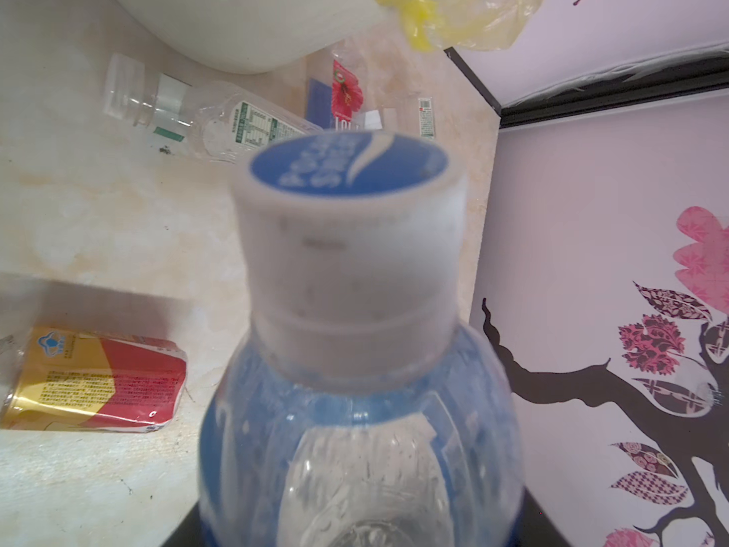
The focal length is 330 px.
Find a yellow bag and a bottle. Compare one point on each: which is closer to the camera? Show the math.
Yellow bag: at (460, 10), depth ~ 18.8 cm
Bottle: at (226, 121), depth ~ 25.4 cm
Comparison: 18.8 < 25.4
Closer: yellow bag
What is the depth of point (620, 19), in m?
0.494
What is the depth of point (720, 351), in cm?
47.0
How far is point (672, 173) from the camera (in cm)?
53.6
